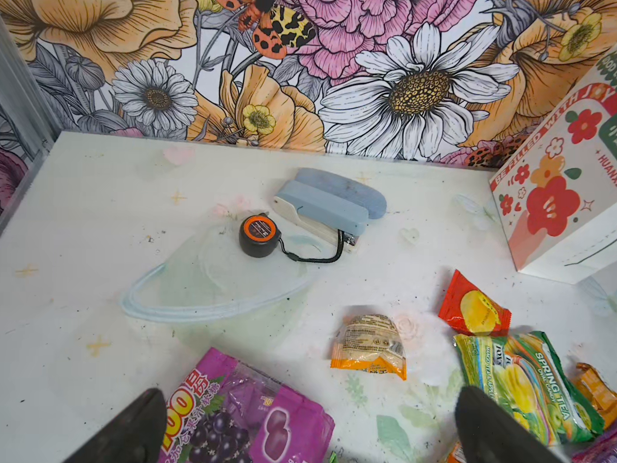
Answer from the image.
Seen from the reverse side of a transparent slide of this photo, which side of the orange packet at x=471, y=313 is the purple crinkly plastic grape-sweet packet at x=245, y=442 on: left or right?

right

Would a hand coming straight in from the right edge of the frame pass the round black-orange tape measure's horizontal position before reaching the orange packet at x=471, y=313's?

no

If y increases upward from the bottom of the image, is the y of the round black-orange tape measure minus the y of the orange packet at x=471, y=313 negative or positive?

positive

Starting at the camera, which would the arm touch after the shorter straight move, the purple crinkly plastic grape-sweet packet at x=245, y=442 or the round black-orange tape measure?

the purple crinkly plastic grape-sweet packet

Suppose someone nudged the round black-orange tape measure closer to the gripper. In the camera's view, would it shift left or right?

right

